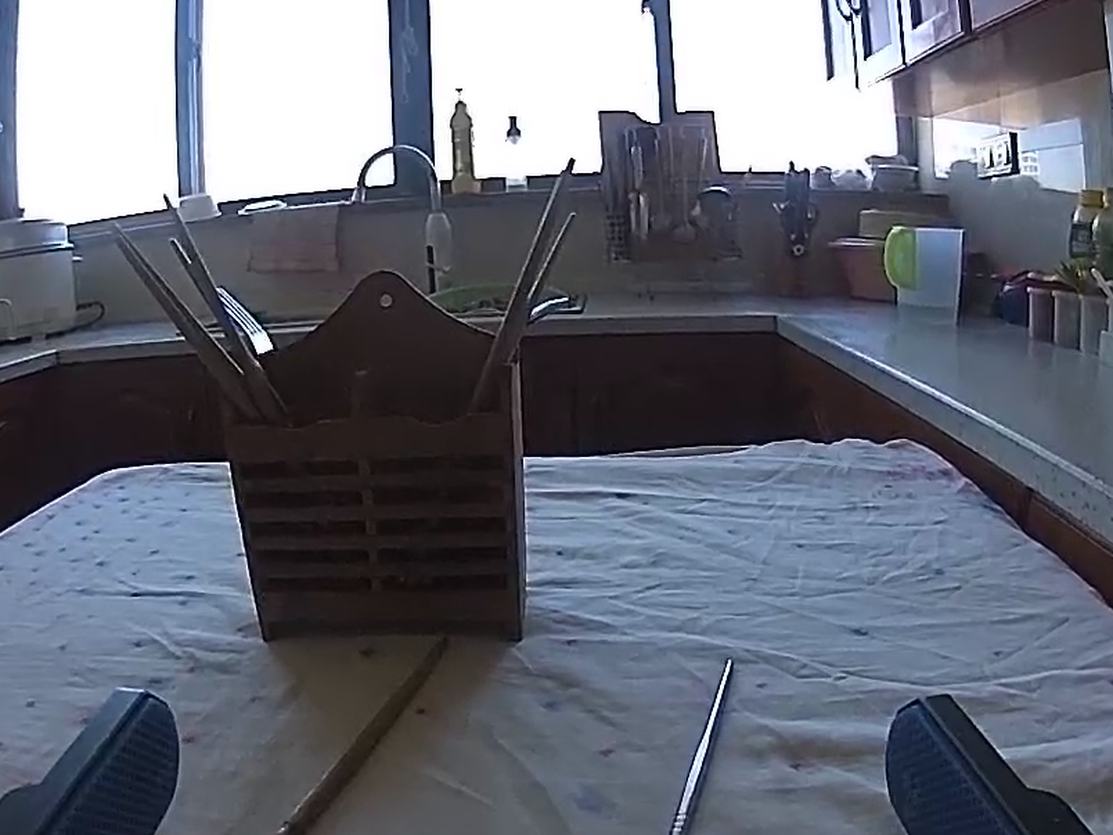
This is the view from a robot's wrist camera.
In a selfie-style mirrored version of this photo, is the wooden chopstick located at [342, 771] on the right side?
Yes

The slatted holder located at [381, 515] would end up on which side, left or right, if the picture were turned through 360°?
Left

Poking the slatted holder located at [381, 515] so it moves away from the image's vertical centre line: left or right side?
Right

